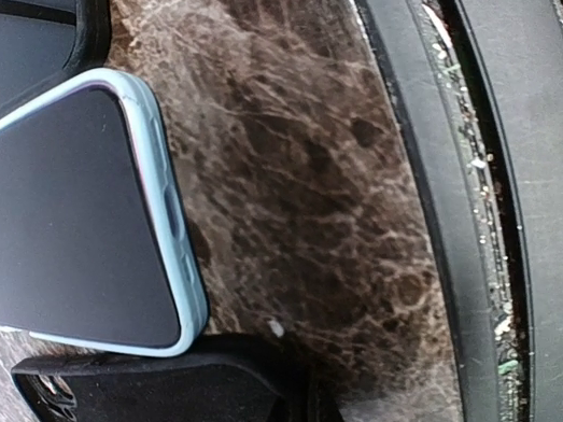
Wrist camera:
Query: Say how far the blue-rimmed slab located at 68,217 is from the spot at 86,211. Give it in centimetres. A rough figure will do. Use a full sentence.
Result: The estimated distance from the spot at 86,211 to the blue-rimmed slab located at 68,217 is 1 centimeter.
Query: Give the 3D distance separating the spot at 434,109 and the spot at 353,334. Give it in centimetres. A rough figure will do. Reply in plain English.
Result: Straight-line distance, the spot at 434,109 to the spot at 353,334: 5 centimeters.
Query: The blue-rimmed slab located at 68,217 — depth? Give it in centimetres. A rough figure will do. Use a full sentence.
Result: From the viewpoint of this photo, the blue-rimmed slab located at 68,217 is 9 centimeters away.
